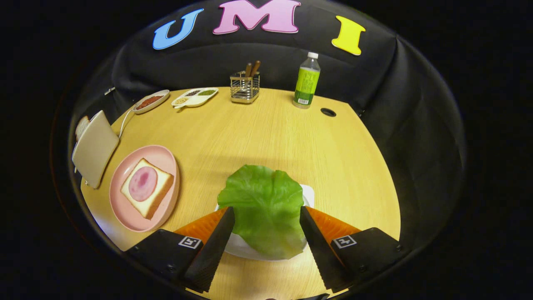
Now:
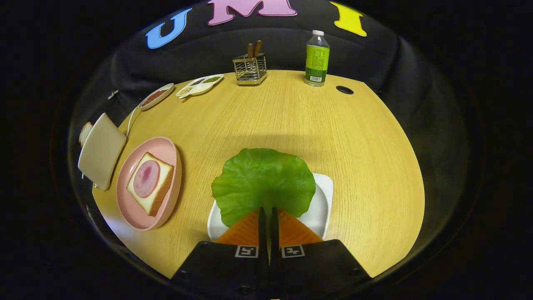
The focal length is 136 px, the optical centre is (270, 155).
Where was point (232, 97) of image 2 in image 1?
[225, 114]
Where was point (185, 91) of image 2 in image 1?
[180, 101]
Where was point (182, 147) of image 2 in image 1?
[178, 157]
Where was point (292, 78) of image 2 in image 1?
[282, 98]
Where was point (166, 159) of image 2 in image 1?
[164, 167]
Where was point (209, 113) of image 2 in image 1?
[204, 127]
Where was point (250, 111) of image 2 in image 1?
[242, 129]
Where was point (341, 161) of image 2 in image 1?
[318, 177]
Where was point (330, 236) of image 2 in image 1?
hidden
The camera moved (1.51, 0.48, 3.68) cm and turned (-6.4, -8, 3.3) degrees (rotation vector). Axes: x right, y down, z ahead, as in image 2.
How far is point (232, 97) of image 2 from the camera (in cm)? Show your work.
In image 1: (225, 114)
Lens distortion: too large to triangulate
Depth: about 31.8 cm
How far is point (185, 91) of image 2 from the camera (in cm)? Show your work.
In image 1: (180, 101)
Lens distortion: too large to triangulate
Depth: about 35.8 cm
